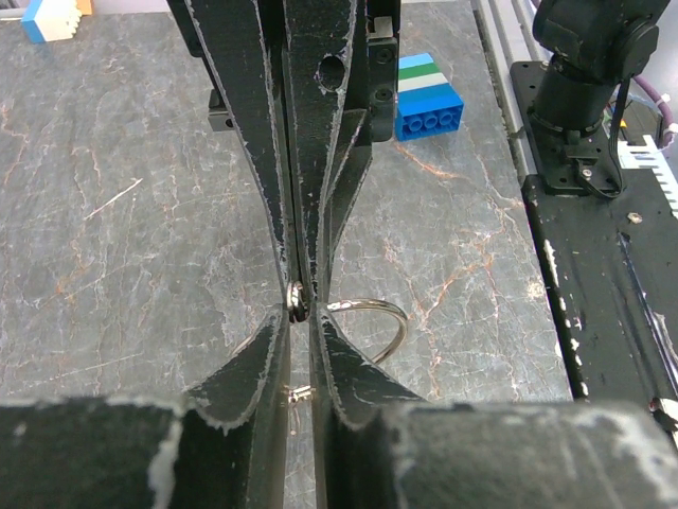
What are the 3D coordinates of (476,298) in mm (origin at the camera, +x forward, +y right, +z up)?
(368, 107, -35)

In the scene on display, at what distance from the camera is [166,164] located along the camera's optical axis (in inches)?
18.20

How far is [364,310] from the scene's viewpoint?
36.2 centimetres

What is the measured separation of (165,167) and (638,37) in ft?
1.384

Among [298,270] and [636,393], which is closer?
[298,270]

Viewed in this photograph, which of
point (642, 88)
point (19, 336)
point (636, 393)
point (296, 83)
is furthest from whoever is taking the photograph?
point (642, 88)

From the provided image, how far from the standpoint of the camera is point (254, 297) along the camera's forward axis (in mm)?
369

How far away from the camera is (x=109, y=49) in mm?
596

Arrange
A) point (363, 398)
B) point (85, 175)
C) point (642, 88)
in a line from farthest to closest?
point (642, 88)
point (85, 175)
point (363, 398)

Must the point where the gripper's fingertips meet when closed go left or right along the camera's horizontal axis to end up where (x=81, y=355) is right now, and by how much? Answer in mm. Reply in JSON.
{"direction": "left", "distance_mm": 187}

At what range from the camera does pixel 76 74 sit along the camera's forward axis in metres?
0.564

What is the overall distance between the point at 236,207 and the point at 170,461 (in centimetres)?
40.9

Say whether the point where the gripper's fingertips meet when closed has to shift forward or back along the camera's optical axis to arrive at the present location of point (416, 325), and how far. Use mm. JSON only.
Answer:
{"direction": "forward", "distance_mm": 206}

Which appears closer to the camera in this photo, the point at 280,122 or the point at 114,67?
the point at 280,122

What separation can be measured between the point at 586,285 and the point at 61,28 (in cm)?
71.6

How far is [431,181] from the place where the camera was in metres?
0.442

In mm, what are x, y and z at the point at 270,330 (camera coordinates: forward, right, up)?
(117, -18, -19)

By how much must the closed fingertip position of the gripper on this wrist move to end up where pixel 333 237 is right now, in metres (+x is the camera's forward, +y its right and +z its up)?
(0.025, 0.011, 0.026)

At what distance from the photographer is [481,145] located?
46.9cm

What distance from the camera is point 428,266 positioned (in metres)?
0.385

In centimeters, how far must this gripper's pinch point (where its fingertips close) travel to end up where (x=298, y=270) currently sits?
1.4

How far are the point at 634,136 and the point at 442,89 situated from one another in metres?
0.194

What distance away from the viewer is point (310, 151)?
5.36 inches

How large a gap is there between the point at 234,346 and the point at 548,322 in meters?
0.237

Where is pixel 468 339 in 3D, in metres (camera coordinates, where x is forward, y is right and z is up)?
(0.347, 0.095, -0.063)

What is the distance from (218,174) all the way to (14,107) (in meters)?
0.303

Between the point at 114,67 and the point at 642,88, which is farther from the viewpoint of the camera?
the point at 114,67
